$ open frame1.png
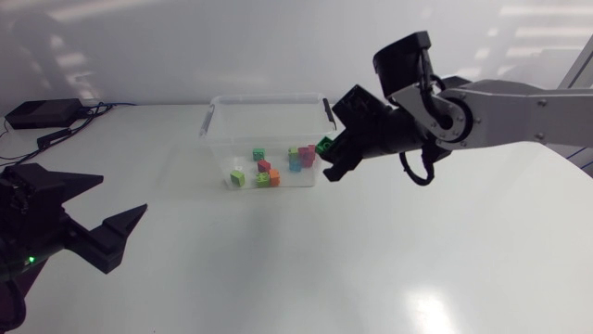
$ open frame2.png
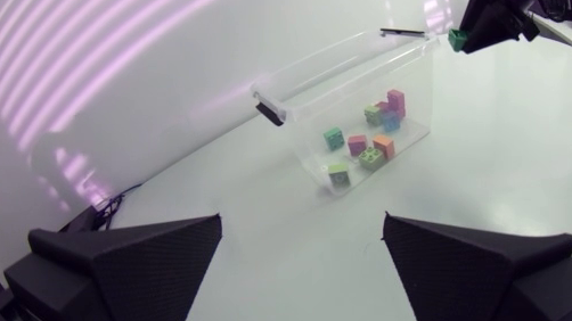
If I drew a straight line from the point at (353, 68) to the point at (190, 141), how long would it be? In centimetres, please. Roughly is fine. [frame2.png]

53 centimetres.

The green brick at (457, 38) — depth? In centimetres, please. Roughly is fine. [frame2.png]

25 centimetres.

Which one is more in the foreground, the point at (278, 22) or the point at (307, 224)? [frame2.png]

The point at (307, 224).

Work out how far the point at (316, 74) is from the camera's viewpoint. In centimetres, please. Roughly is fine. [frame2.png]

46 centimetres.

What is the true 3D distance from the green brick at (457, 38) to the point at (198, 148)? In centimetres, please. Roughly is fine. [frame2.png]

73 centimetres.

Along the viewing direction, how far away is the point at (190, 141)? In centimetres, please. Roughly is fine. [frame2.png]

76 centimetres.

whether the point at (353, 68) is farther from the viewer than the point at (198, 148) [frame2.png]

Nope.

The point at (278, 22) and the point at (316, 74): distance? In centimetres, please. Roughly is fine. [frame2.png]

34 centimetres.

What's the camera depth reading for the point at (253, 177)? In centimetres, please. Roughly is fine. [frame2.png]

54 centimetres.

